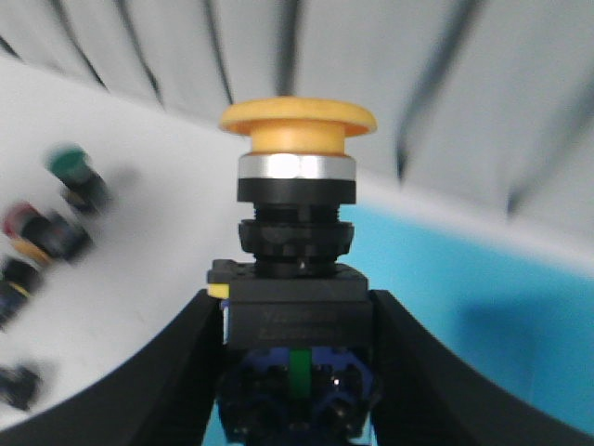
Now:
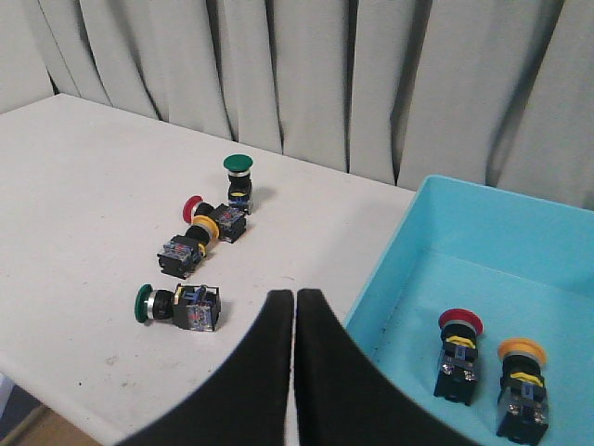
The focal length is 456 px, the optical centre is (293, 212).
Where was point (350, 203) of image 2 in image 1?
[231, 192]
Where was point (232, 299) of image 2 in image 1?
[59, 359]
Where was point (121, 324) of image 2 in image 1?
out of view
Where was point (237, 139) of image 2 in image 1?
[104, 85]
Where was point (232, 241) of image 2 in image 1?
[72, 260]
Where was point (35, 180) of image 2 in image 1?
out of view
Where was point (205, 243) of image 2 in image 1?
[29, 278]
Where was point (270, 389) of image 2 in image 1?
on the gripper
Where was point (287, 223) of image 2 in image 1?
[148, 228]
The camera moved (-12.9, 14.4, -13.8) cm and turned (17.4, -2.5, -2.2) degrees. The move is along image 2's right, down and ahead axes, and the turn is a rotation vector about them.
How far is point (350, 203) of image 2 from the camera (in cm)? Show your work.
Match in image 1: (231, 192)
Lens distortion: small
With the camera's turn undone = (231, 192) rotated by (-17.4, 2.5, 2.2) degrees = (248, 331)
Parallax in y = 331 - 203 = 128 px
Pixels from centre = 331 - 212 = 119 px
Depth = (focal length · move down - pixels from centre · move ahead) / parallax = (456 · 14.4 - 119 · (-13.8)) / 128 = (6566.4 - (-1642.2)) / 128 = 8208.6 / 128 = 64.1 cm
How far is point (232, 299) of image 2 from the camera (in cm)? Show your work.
Match in image 1: (59, 359)
Lens distortion: small
With the camera's turn undone = (59, 359) rotated by (-17.4, 2.5, 2.2) degrees = (40, 518)
Parallax in y = 518 - 299 = 219 px
Pixels from centre = 518 - 212 = 306 px
Depth = (focal length · move down - pixels from centre · move ahead) / parallax = (456 · 14.4 - 306 · (-13.8)) / 219 = (6566.4 - (-4222.8)) / 219 = 10789.2 / 219 = 49.3 cm
